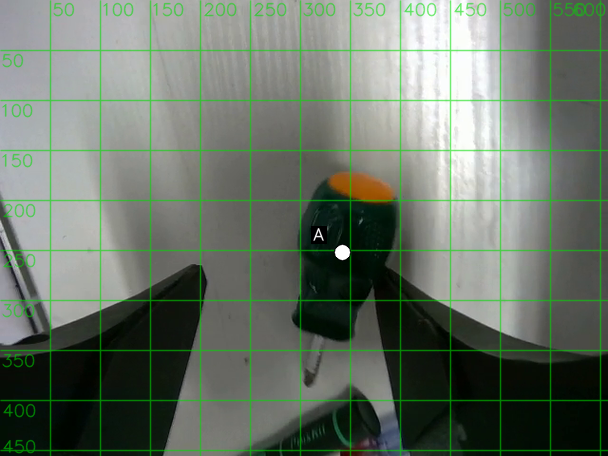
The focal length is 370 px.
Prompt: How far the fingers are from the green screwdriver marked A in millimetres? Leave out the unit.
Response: 35

